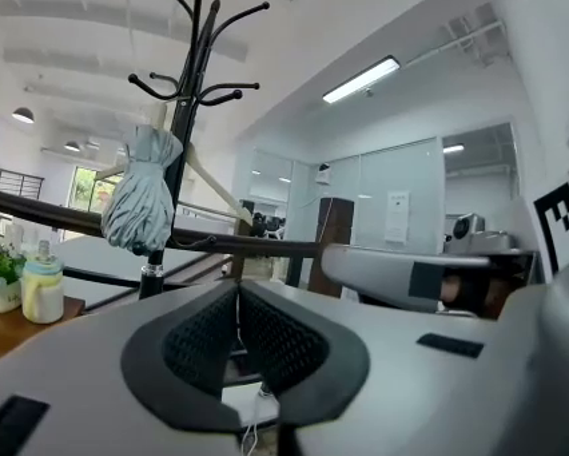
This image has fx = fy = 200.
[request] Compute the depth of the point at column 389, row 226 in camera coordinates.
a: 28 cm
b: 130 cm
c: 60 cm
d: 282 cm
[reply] d
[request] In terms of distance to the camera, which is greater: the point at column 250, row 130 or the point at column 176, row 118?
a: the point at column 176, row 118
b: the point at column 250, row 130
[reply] b
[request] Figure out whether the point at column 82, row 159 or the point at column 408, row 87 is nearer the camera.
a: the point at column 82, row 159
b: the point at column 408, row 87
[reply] b
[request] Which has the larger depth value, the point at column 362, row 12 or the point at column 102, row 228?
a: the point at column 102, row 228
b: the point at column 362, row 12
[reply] b
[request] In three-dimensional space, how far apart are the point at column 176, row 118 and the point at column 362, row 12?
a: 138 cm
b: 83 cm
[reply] a
